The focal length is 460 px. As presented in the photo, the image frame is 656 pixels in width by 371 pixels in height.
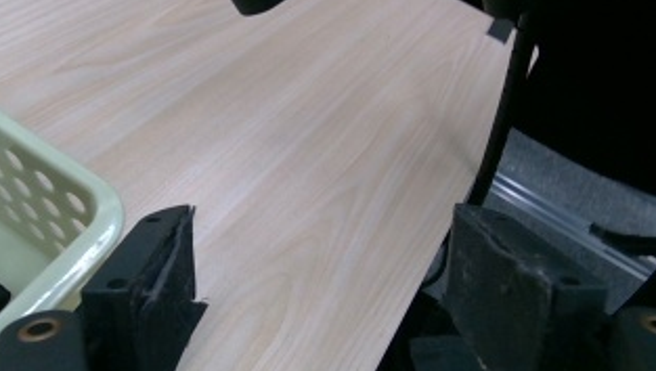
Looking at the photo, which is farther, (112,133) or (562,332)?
(112,133)

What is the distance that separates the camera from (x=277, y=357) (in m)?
0.210

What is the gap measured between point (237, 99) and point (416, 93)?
0.147 m

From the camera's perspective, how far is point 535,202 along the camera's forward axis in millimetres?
1388

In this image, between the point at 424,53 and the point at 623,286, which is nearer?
the point at 424,53

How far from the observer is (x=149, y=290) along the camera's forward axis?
6.9 centimetres

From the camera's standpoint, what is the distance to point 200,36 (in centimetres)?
34.2

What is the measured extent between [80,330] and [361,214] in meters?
0.226

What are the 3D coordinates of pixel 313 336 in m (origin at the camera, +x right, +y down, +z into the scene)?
(-0.008, 0.075, 0.222)

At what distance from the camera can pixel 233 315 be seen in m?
0.216

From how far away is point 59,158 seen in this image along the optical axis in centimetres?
14.7

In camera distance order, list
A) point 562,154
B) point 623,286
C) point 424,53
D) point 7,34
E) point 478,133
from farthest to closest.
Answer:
point 562,154
point 623,286
point 424,53
point 478,133
point 7,34

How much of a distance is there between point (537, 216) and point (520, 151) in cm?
24.9

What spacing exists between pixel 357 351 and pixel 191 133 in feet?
0.531

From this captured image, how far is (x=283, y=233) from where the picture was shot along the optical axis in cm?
25.4

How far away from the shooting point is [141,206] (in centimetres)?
23.8

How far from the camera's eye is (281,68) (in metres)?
0.346

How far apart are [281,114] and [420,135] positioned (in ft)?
0.341

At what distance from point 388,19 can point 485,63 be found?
0.318 feet

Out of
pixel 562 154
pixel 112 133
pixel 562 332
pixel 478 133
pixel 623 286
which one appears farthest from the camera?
pixel 562 154

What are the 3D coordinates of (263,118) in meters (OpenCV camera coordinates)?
(-0.044, -0.045, 0.306)

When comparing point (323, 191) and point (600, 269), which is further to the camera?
point (600, 269)

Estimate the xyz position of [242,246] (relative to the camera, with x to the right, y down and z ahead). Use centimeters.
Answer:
(-4.7, 3.3, 24.1)
